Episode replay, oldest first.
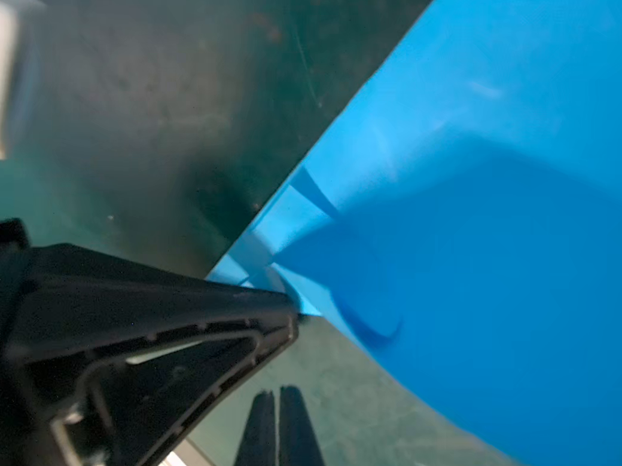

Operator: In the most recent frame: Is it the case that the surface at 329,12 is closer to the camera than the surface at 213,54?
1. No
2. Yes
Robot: 2
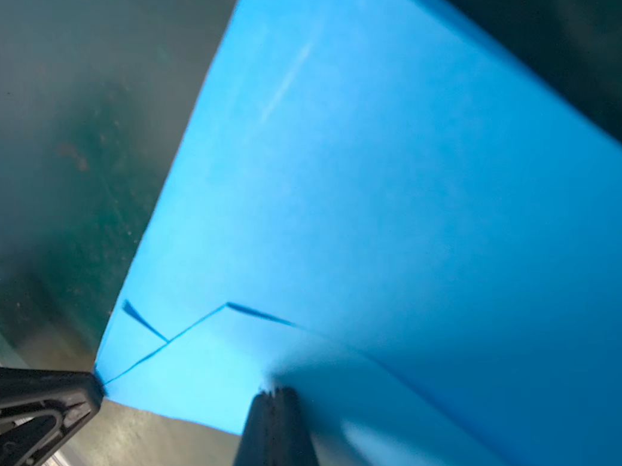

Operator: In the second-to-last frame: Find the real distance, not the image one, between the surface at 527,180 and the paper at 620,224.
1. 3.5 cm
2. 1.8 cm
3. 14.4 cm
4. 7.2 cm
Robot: 2
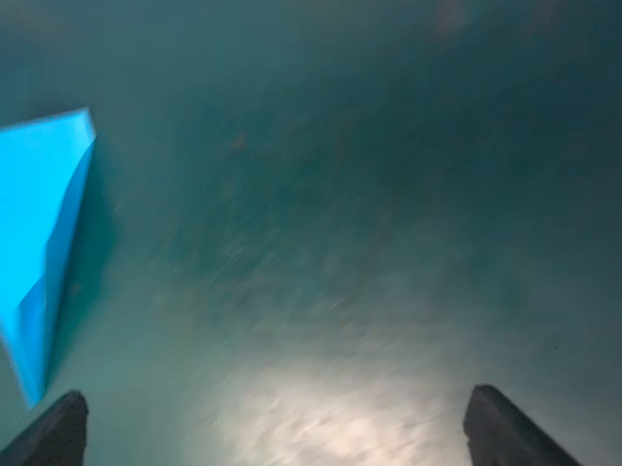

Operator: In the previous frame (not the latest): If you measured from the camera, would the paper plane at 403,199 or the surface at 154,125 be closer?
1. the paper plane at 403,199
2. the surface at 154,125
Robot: 1
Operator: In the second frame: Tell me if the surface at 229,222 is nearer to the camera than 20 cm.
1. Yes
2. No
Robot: 1
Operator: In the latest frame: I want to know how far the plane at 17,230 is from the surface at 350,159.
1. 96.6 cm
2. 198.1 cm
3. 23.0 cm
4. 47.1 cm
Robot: 3
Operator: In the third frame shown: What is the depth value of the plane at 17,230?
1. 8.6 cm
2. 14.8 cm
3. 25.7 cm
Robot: 3
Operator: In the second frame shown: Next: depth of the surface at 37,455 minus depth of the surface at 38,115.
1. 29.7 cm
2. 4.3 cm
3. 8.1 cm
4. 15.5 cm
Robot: 2
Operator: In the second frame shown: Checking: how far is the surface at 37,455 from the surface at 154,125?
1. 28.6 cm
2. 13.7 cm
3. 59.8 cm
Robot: 2
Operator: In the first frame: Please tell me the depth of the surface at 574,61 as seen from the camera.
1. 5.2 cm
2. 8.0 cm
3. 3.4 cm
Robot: 2
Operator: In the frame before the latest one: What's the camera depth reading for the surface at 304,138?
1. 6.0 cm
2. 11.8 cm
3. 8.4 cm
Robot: 1
